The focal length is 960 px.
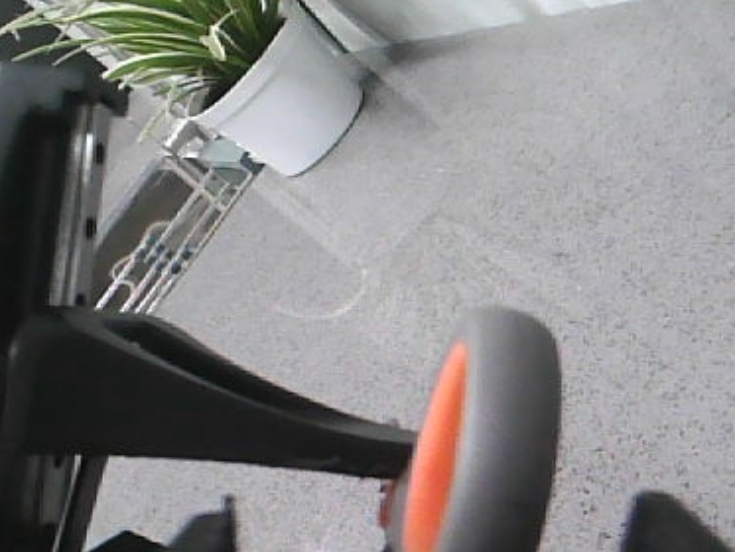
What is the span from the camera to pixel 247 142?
1.09 m

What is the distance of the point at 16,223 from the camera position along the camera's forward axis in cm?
17.8

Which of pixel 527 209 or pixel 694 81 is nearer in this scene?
pixel 694 81

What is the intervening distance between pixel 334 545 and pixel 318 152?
1.837 feet

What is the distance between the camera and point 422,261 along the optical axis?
2.548 ft

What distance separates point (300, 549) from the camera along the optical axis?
2.136 feet

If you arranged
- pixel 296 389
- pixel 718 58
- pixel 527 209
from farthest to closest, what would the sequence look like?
pixel 296 389 > pixel 527 209 > pixel 718 58

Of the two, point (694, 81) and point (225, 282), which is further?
point (225, 282)

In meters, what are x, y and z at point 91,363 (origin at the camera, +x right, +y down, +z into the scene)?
(-0.049, 0.016, 0.176)

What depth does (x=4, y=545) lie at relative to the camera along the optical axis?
0.18 meters

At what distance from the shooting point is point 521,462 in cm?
10.1

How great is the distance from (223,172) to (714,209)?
893 millimetres

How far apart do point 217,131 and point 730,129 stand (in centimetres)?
63.8

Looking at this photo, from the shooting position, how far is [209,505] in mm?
783

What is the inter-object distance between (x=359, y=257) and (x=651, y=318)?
0.38 m

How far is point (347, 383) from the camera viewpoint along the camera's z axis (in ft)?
2.44

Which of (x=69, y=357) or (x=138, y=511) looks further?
(x=138, y=511)

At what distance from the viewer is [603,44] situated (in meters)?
0.78

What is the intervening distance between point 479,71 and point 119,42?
384 mm

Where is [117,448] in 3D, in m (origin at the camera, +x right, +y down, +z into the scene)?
(-0.044, 0.030, 0.173)

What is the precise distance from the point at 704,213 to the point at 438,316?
219mm

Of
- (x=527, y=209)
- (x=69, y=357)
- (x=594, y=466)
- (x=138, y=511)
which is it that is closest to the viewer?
(x=69, y=357)

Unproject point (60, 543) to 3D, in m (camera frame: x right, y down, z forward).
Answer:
(-0.059, 0.052, 0.191)
